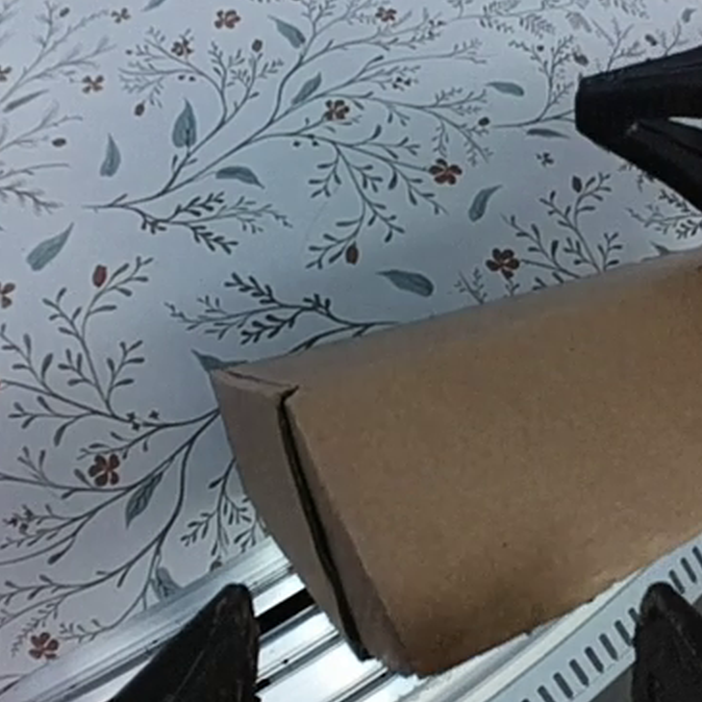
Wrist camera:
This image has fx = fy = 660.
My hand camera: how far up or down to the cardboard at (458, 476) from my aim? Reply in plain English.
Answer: Seen from the wrist camera, the cardboard sits off the gripper axis vertically, at 0.5 centimeters up.
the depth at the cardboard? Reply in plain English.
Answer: From the viewpoint of this photo, the cardboard is 11.8 centimeters away.
